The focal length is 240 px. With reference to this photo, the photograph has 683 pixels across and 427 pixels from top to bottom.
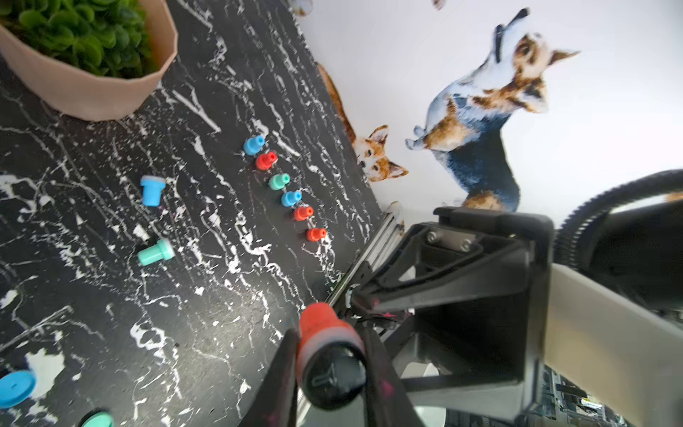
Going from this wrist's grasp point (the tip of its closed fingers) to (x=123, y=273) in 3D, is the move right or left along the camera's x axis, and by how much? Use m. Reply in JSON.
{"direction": "left", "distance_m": 0.253}

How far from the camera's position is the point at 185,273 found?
333 mm

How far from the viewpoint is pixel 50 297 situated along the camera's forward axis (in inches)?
9.61

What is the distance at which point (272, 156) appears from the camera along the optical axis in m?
0.429

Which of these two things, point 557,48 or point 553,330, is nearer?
point 553,330

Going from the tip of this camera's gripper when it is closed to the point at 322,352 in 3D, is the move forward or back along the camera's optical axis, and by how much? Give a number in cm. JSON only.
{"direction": "back", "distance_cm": 1.9}

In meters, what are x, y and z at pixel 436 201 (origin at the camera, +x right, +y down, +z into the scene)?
(0.284, -0.018, 0.662)

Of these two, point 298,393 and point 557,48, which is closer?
point 298,393

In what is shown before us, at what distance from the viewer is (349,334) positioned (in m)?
0.080

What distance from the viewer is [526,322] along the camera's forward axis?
12.3 centimetres

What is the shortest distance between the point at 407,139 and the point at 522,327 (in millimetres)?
567

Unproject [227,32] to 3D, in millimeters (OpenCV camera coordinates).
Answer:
(-199, -307, 445)

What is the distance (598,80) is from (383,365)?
23.46 inches

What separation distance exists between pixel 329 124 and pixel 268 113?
0.179 metres

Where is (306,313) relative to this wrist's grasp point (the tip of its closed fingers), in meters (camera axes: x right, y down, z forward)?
(-0.011, -0.010, 0.004)

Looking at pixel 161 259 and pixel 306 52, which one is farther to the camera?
pixel 306 52

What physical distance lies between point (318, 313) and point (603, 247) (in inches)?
7.14

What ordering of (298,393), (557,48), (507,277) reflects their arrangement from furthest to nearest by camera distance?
(557,48)
(507,277)
(298,393)

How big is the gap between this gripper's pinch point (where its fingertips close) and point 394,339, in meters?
0.071

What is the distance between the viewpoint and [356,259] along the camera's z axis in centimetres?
60.5

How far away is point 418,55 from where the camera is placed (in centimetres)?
53.4

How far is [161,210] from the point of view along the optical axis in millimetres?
326

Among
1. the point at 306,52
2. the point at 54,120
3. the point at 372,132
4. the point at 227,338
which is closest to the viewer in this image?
the point at 54,120

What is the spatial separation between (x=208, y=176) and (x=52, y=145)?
161 millimetres

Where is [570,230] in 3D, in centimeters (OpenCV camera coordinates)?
(16.1, 1.4, 16.2)

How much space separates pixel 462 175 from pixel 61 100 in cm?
69.2

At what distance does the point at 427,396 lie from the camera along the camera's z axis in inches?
4.33
